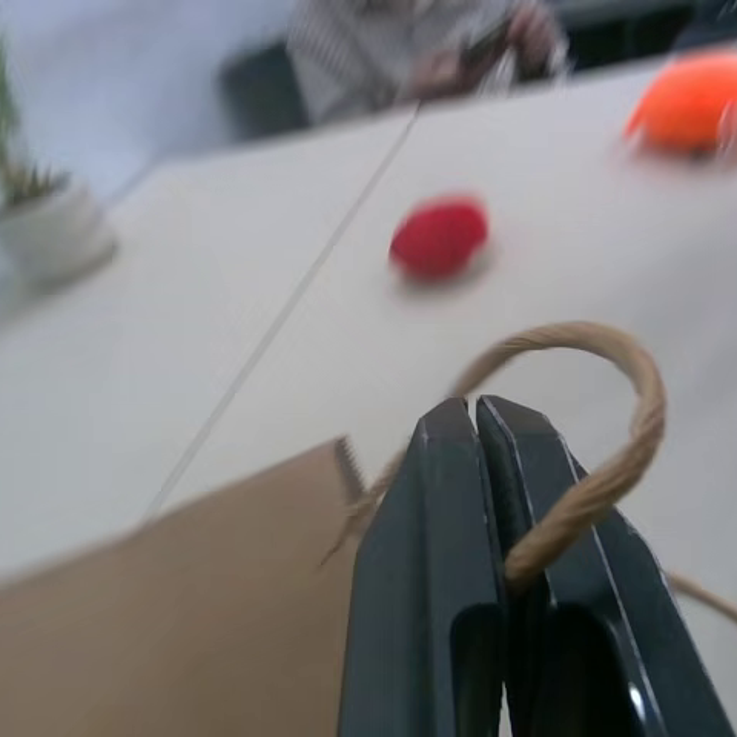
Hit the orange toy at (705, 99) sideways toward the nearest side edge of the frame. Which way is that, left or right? right
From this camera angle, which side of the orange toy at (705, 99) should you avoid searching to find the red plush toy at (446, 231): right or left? right
